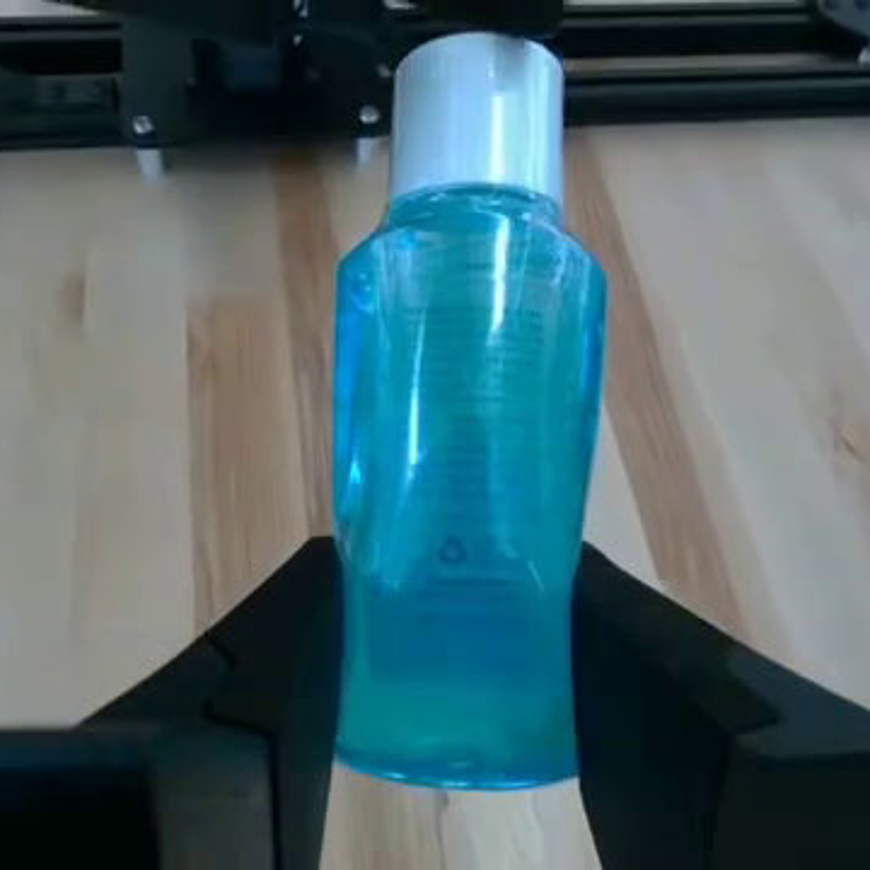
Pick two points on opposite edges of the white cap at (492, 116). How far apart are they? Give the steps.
True span ≈ 2.3 cm
Edge pixels: (392, 113), (561, 119)
Apparent span = sqrt((561 - 392)^2 + (119 - 113)^2) = 169 px
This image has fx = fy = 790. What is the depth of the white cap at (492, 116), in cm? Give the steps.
Distance = focal length * true span / apparent span = 790 * 2.3 / 169 = 10.8 cm
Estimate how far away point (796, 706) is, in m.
0.062
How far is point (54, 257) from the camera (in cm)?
35.2
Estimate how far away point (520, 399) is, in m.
0.095
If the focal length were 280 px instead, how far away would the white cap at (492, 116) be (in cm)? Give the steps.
Distance = focal length * true span / apparent span = 280 * 2.3 / 169 = 3.8 cm
